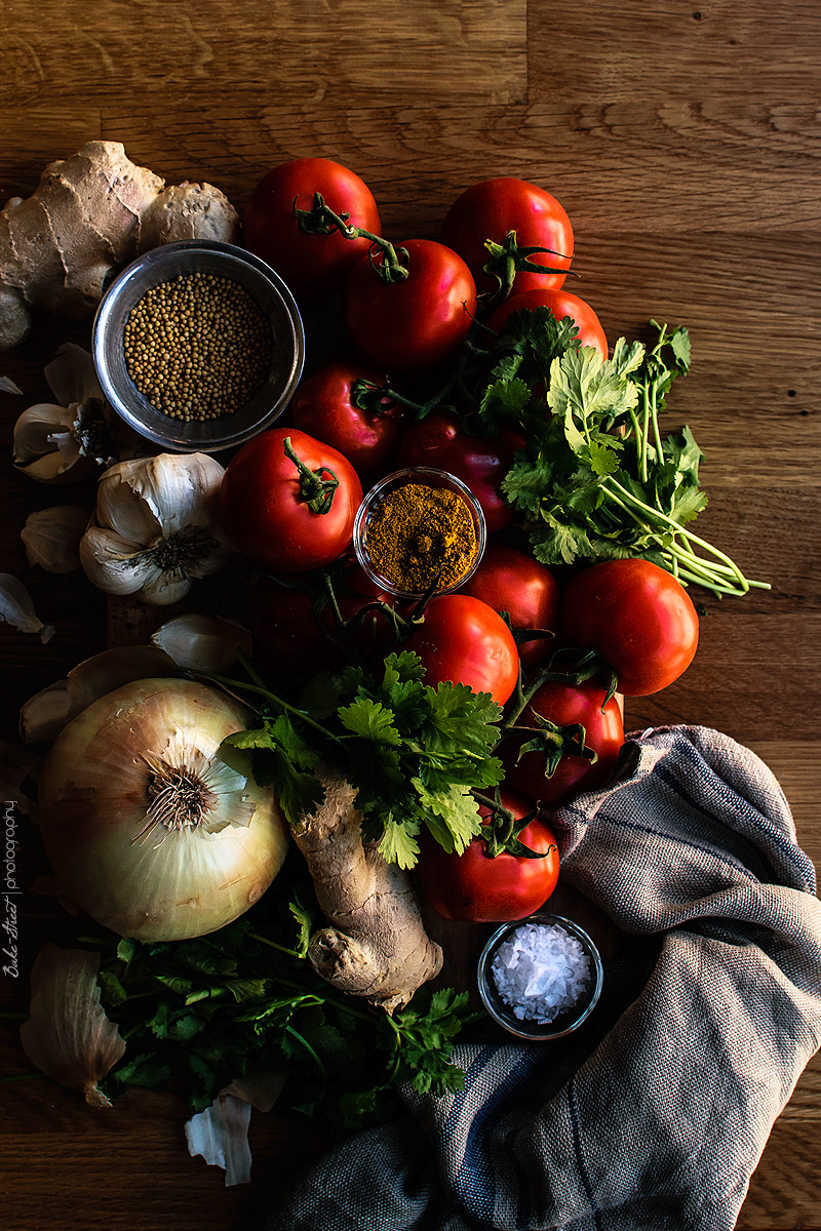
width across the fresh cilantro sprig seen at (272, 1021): 9 centimetres.
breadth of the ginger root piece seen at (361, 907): 4 centimetres.
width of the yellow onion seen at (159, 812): 9 centimetres.
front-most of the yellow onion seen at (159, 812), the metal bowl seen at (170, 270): The yellow onion.
